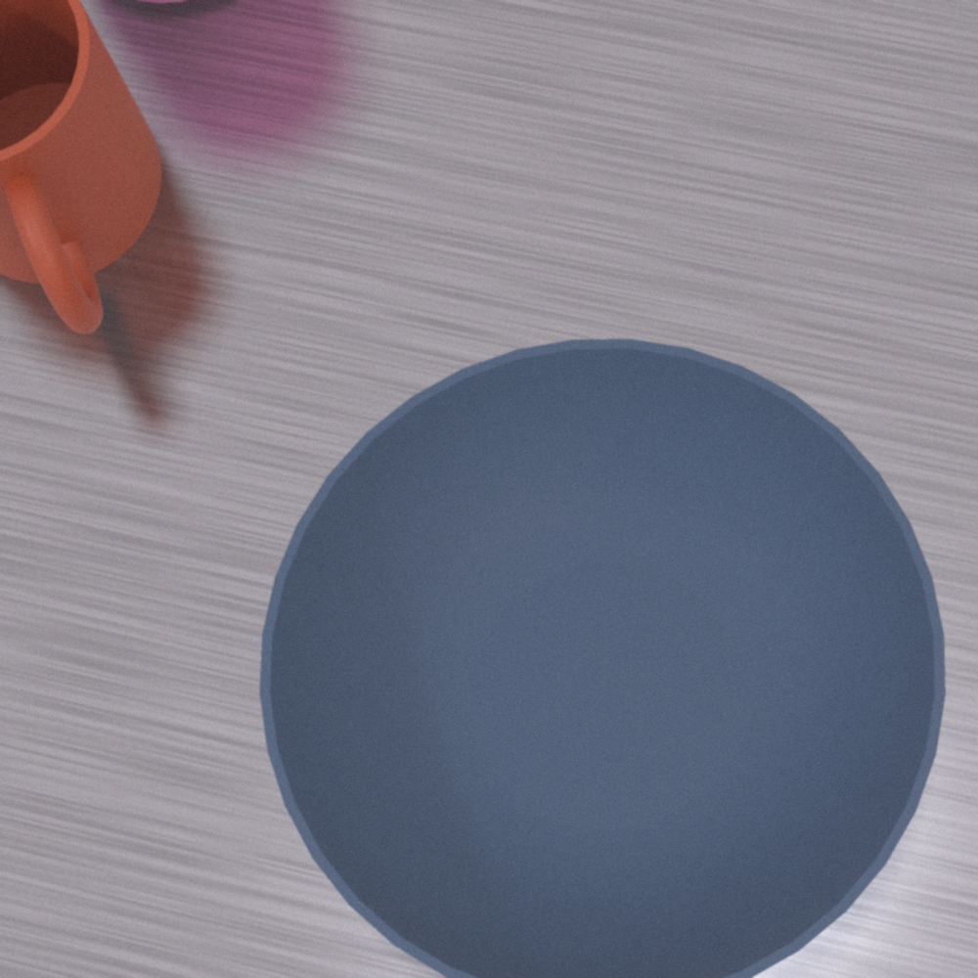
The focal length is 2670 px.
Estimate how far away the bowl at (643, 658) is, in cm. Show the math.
Physical size ≈ 19.2 cm
Endpoints: (261, 658), (944, 658)
Apparent size = 944 - 261 = 683 px
Distance from the camera = focal length · physical size / apparent size = 2670 · 19.2 / 683 = 75.1 cm
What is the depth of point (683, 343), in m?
0.822
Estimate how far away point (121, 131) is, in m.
0.802
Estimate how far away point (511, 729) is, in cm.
79.1
